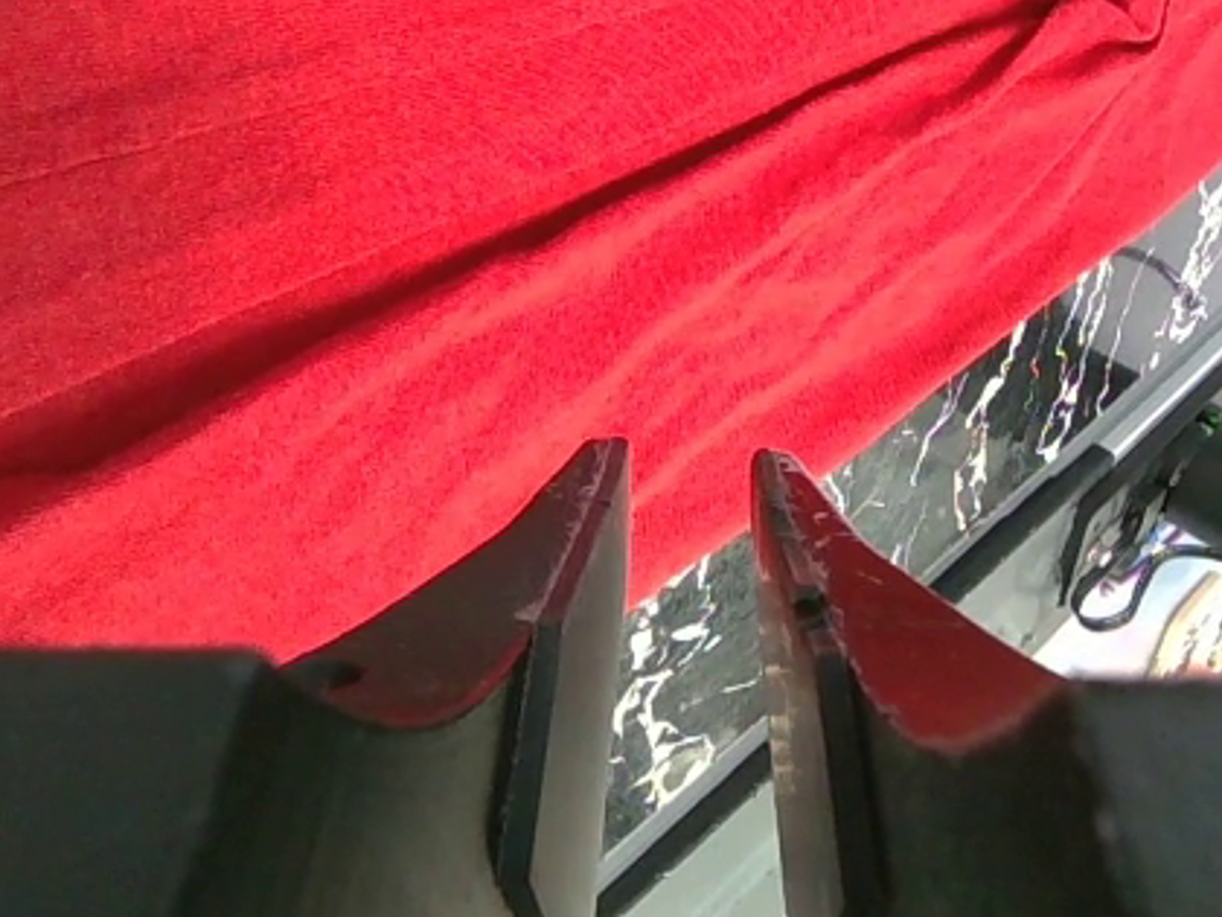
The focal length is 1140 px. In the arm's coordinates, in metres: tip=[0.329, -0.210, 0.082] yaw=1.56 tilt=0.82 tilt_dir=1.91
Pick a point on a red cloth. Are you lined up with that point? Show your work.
Red cloth: at (370, 59)
Where the gripper would land if lowered vertically: (412, 275)
Error right in the picture ≈ -0.001 m
Error up in the picture ≈ 0.038 m
Picture right, in the arm's axes = (cos(yaw), sin(yaw)) = (cos(1.56), sin(1.56)) = (0.011, 1.000)
Picture up, in the arm's axes = (-sin(yaw), cos(yaw)) = (-1.000, 0.011)
Move = error right * picture right + error up * picture up = -0.001 * (0.011, 1.000) + 0.038 * (-1.000, 0.011) = (-0.038, -0.001) m
Goal = tip + move = (0.329, -0.210) + (-0.038, -0.001) = (0.291, -0.211) m
Distance to move = sqrt((-0.038)^2 + (-0.001)^2) = 0.038 m
Lined up (within 0.02 m)? 0.038 >= 0.02, so no
